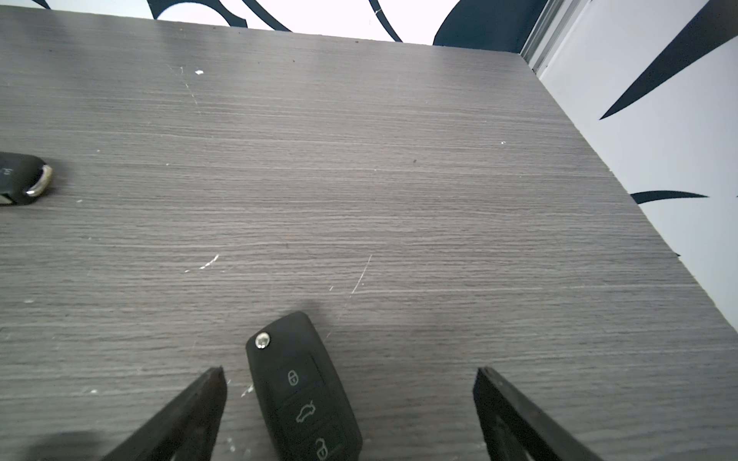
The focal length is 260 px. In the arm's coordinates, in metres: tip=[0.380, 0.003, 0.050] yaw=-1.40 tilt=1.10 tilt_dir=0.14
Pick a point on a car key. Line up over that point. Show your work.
Car key: at (303, 400)
Where the gripper would land: (355, 393)
Gap right in the picture ≈ -0.023 m
Gap up in the picture ≈ -0.005 m
Picture right, in the arm's axes = (cos(yaw), sin(yaw)) = (cos(-1.40), sin(-1.40)) = (0.170, -0.985)
Picture up, in the arm's axes = (-sin(yaw), cos(yaw)) = (0.985, 0.170)
Move = gap right × picture right + gap up × picture up = -0.023 × (0.170, -0.985) + (-0.005) × (0.985, 0.170) = (-0.009, 0.022) m
Goal = tip + move = (0.380, 0.003) + (-0.009, 0.022) = (0.371, 0.025) m
Distance to move = √((-0.009)² + 0.022²) = 0.024 m
Lined up to begin with (within 0.02 m)? 0.024 ≥ 0.02, so no
